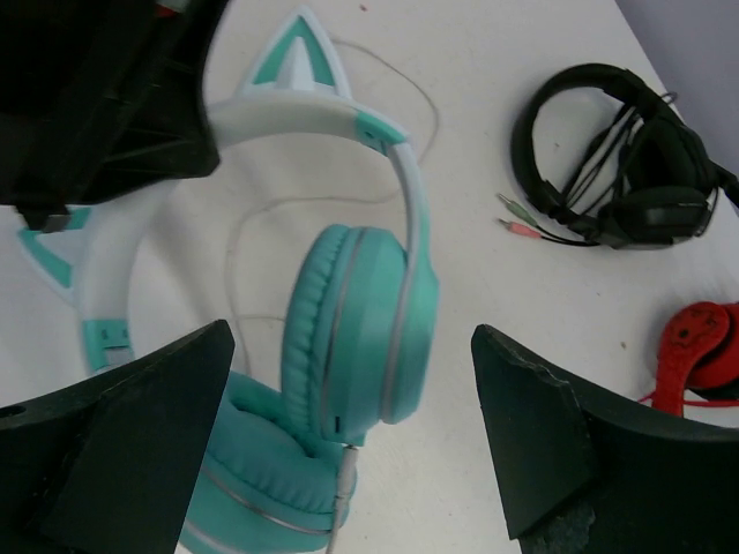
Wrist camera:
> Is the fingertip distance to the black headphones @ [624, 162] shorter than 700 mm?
Yes
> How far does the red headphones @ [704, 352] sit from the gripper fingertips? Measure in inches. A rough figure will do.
Around 15 in, I'd say.
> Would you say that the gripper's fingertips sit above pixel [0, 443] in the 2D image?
Yes.
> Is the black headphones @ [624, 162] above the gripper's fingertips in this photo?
Yes.
